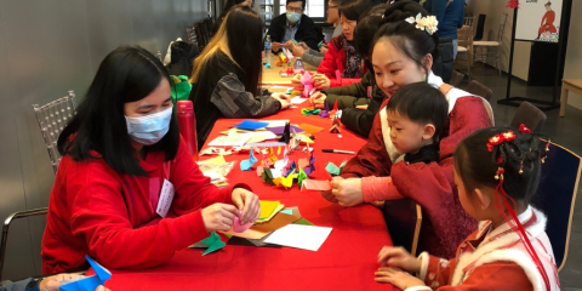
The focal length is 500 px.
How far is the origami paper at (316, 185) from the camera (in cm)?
179.8
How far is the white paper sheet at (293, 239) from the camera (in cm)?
154.4
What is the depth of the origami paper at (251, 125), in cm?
293.8
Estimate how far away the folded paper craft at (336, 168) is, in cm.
213.9
